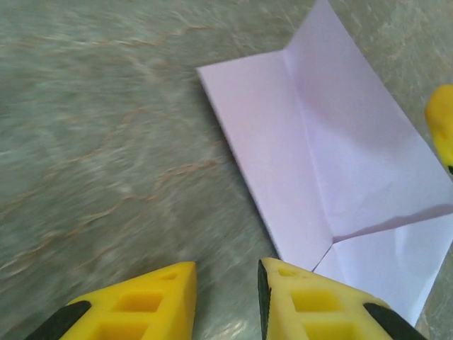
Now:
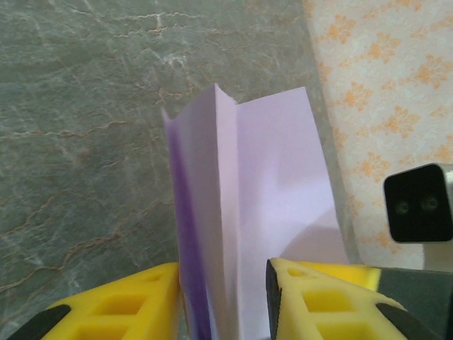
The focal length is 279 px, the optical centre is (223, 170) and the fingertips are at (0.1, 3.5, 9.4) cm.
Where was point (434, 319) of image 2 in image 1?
out of view
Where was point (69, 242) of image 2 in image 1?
[156, 168]
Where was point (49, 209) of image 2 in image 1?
[128, 129]
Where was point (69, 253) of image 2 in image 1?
[159, 181]
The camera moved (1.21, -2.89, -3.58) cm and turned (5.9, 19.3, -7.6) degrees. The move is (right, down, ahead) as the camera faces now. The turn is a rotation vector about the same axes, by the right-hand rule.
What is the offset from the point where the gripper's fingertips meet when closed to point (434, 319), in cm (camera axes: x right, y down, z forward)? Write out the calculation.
In image 1: out of view, so can't triangulate
Estimated depth ≈ 10.3 cm
Right of the camera = (x − centre x) × depth ÷ focal length = (434 − 223) × 10.3 ÷ 279 = 7.8 cm
Down from the camera = (y − centre y) × depth ÷ focal length = (319 − 170) × 10.3 ÷ 279 = 5.5 cm
From the fingertips = (right, down, depth) − fingertips = (7.8, 5.5, 10.3) − (0.1, 3.5, 9.4) = (7.7, 2.0, 0.9) cm
Between the fingers? no
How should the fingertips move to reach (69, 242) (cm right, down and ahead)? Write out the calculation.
In image 1: (156, 168)
Lens distortion: small
With the camera's turn undone = (156, 168) rotated by (-5.9, -19.3, 7.6) degrees = (42, 182)
Disparity in y = 182 − 242 = -60 px
Pixels from centre = 182 − 170 = 12 px
Depth = (focal length × move down − pixels from centre × move ahead) ÷ disparity = (279 × (-2.89) − 12 × (-3.58)) ÷ (-60) = (-806.31 − (-42.96)) ÷ (-60) = -763.35 ÷ (-60) = 12.7 cm
Right of the camera = (x − centre x) × depth ÷ focal length = (69 − 223) × 12.7 ÷ 279 = -7.0 cm
Down from the camera = (y − centre y) × depth ÷ focal length = (242 − 170) × 12.7 ÷ 279 = 3.3 cm
From the fingertips = (right, down, depth) − fingertips = (-7.0, 3.3, 12.7) − (0.1, 3.5, 9.4) = (-7.1, -0.2, 3.3) cm
Between the fingers? no
